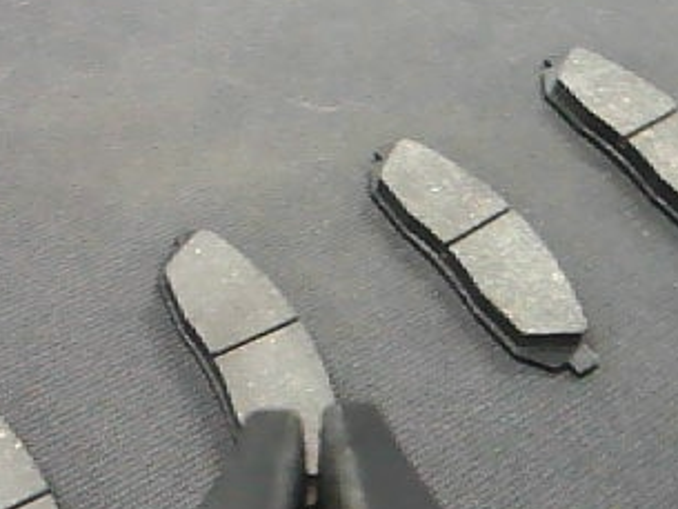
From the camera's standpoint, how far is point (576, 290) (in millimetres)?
401

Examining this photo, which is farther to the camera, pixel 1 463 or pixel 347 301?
pixel 347 301

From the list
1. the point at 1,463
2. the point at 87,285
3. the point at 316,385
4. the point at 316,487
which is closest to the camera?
the point at 316,487

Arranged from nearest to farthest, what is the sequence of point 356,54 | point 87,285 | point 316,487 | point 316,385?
point 316,487 < point 316,385 < point 87,285 < point 356,54

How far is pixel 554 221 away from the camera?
16.51 inches

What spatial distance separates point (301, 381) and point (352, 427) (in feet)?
0.776

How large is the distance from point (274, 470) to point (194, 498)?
23.7 cm

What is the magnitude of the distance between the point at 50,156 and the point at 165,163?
0.044 meters

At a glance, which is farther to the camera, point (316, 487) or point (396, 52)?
point (396, 52)

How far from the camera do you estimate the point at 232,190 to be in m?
0.413

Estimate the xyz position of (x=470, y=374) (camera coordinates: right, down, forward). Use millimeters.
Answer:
(44, 41, 375)

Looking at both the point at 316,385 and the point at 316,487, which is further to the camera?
the point at 316,385

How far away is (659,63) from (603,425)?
187 millimetres

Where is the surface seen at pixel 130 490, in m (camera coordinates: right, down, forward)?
(-0.064, 0.072, 0.338)

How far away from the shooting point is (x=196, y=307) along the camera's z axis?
1.198 ft

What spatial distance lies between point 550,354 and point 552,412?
0.021 metres

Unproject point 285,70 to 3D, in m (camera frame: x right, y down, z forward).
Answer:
(-0.022, -0.077, 0.455)

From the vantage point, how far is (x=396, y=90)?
45.5 centimetres

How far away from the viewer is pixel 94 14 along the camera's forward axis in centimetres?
46.4

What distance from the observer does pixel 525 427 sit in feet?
1.198

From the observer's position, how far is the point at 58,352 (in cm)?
36.4

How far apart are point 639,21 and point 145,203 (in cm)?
24.2

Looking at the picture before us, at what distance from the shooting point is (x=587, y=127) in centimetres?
44.4
